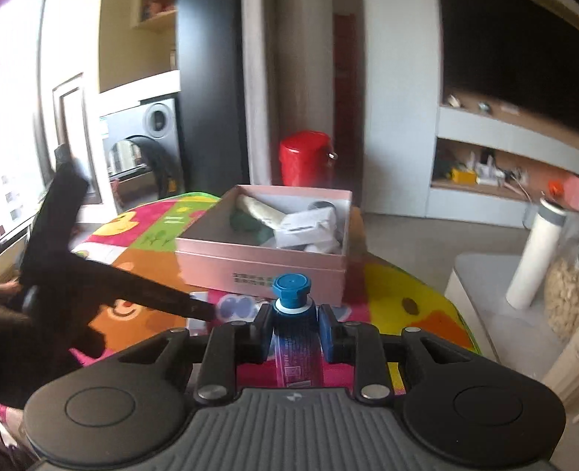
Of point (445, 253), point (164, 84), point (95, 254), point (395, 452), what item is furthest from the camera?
point (445, 253)

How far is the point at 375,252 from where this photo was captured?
142.3 centimetres

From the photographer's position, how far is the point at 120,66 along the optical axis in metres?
1.341

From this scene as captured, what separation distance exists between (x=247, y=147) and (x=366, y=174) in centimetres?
80.1

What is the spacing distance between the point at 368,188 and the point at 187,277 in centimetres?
157.7

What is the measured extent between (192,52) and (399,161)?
1.347 metres

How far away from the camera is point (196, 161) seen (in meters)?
1.354

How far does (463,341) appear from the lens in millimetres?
249

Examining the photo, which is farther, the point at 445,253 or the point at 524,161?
the point at 524,161

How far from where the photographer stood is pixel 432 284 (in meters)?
1.177

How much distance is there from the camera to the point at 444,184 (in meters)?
1.631

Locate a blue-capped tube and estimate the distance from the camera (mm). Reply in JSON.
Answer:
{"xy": [293, 328], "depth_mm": 119}

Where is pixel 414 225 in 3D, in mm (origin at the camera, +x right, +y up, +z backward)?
(807, 68, -1662)

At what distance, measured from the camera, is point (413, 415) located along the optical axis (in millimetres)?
44

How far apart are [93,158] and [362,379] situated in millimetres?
2045

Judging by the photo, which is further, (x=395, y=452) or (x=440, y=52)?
(x=440, y=52)

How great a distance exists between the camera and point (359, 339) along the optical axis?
0.083 m

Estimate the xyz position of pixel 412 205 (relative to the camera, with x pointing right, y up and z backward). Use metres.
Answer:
(0.815, 0.206, -1.709)
